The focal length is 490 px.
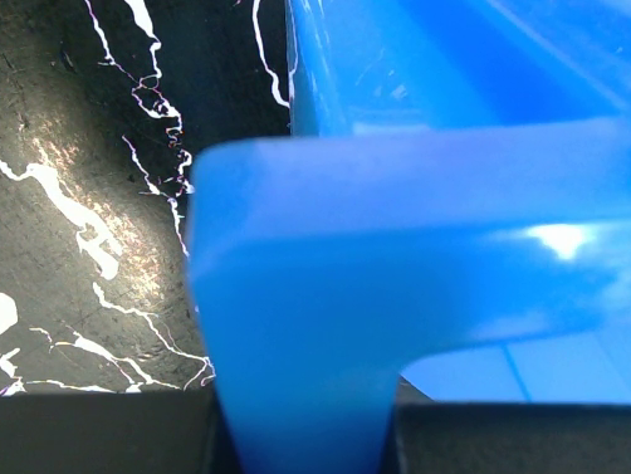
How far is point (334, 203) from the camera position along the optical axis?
0.047m

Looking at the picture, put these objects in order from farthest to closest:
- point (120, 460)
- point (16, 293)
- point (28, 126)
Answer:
point (16, 293) > point (28, 126) > point (120, 460)

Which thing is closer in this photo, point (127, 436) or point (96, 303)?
point (127, 436)

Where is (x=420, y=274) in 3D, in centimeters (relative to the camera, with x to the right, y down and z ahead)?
(1.0, 0.4, 4.6)

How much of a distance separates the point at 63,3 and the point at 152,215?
7.8cm

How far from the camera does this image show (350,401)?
5.4 centimetres

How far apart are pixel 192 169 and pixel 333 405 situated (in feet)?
0.513

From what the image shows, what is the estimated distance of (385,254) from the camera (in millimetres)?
45

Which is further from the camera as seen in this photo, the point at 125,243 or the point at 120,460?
the point at 125,243

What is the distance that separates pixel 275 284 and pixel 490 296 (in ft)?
0.071

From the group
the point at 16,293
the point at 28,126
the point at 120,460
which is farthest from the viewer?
the point at 16,293

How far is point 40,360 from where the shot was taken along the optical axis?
0.204m

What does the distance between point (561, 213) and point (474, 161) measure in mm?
10

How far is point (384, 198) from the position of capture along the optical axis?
48mm

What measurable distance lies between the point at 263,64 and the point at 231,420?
0.161m

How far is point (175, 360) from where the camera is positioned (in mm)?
227

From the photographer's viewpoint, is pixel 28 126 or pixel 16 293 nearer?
pixel 28 126

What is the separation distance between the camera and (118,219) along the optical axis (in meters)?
0.193

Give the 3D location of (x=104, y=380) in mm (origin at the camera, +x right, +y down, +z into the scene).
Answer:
(-94, 64, 218)

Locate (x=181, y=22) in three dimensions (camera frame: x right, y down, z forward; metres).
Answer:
(-0.047, -0.075, 0.174)

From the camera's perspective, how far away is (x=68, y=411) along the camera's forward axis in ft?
0.156

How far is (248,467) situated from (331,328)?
0.023m

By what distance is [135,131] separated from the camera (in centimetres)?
18.3
